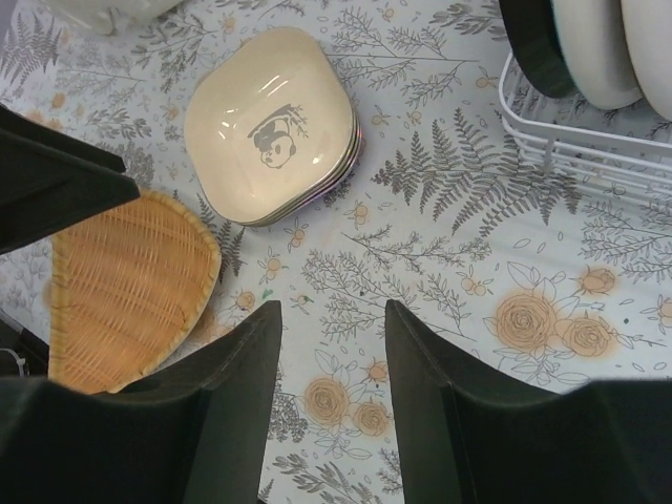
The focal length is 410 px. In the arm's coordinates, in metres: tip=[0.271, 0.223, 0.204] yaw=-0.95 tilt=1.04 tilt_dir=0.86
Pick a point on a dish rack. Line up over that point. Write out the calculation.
Dish rack: at (599, 137)
Going straight down, the gripper lands at: (425, 308)
Gap right in the picture: about 0.102 m
Gap up in the picture: about 0.079 m
Picture right, in the arm's axes = (cos(yaw), sin(yaw)) = (cos(-0.95), sin(-0.95)) = (0.582, -0.813)
Picture up, in the arm's axes = (-sin(yaw), cos(yaw)) = (0.813, 0.582)
Move = gap right * picture right + gap up * picture up = 0.102 * (0.582, -0.813) + 0.079 * (0.813, 0.582) = (0.124, -0.037) m
New position = tip + move = (0.271, 0.223) + (0.124, -0.037) = (0.395, 0.186) m
Length of the move = sqrt(0.124^2 + (-0.037)^2) = 0.129 m
Lined up before the move (within 0.02 m)? 0.129 >= 0.02, so no
